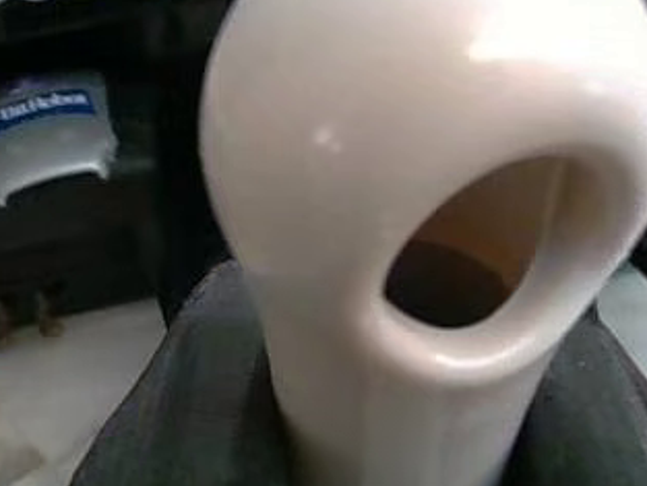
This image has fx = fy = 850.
What's the depth to the point at 317,470? Roughly is fine. -> The point at 317,470 sits about 0.07 m away.
Is the point at 379,143 nearer to the camera than the point at 118,185, or the other way round? -> The point at 379,143, by the look of it.
Quick check: how far is the point at 317,470 from the point at 583,441? Roughly is fine. -> Just about 0.02 m.
What's the distance between the point at 379,143 and the point at 209,424? Roughly is fine. -> Best guess: 0.03 m.
How far away from the viewer does the point at 251,383 sit? Roughly is fine. -> Looks like 0.07 m.
Given 0.09 m, is the point at 583,441 nearer the camera than that? -> Yep.
the camera and the point at 87,484 more than 0.06 m apart? -> Yep.
